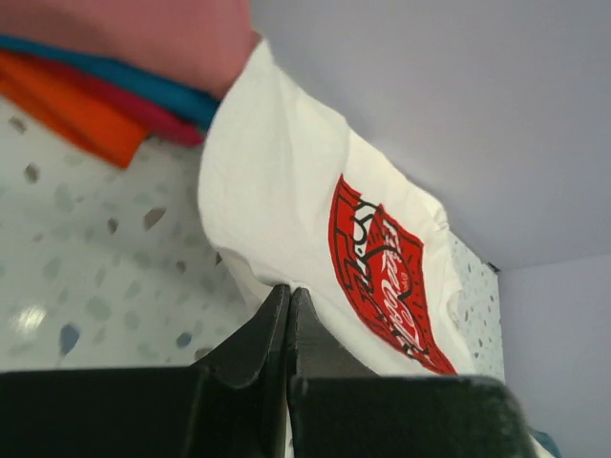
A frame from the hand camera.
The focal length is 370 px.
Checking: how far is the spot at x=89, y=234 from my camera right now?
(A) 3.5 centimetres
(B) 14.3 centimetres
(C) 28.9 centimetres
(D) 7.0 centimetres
C
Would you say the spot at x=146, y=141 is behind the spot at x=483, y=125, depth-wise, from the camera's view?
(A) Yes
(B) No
B
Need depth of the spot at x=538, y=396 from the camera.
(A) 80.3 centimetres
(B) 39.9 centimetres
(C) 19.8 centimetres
A
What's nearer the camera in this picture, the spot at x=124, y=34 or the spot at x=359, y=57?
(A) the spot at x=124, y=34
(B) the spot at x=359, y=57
A
